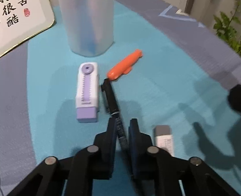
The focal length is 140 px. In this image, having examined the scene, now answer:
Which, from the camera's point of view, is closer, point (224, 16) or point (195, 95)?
point (195, 95)

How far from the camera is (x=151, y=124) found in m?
0.140

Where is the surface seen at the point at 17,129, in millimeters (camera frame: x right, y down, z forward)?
(-124, 41, 130)

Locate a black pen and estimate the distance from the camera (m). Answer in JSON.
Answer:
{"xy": [112, 101], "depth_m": 0.146}

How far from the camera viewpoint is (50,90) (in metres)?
0.163

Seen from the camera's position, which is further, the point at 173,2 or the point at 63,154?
the point at 173,2

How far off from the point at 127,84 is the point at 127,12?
0.223 metres

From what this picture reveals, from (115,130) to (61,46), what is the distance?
18.3 cm

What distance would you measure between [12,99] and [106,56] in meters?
0.154

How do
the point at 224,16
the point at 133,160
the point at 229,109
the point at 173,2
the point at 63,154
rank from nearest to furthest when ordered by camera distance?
the point at 133,160 → the point at 63,154 → the point at 229,109 → the point at 224,16 → the point at 173,2

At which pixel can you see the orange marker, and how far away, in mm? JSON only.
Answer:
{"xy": [125, 64], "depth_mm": 174}

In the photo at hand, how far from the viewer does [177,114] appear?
146 millimetres

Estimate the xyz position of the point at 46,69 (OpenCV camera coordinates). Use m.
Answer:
(-0.111, -0.040, 0.183)

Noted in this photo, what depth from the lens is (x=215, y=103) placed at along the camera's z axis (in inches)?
5.97

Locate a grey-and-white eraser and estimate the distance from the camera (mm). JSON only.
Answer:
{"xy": [164, 139], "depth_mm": 119}

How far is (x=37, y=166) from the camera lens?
0.062m

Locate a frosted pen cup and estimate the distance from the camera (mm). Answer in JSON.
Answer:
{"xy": [87, 24], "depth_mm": 151}

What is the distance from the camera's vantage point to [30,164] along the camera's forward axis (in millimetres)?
111

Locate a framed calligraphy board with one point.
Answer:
(9, 15)

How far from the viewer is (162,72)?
18.0cm

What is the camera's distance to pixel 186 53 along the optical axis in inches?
8.13

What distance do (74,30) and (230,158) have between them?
25.1 cm

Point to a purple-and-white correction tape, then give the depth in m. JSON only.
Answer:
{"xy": [88, 92], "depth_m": 0.144}
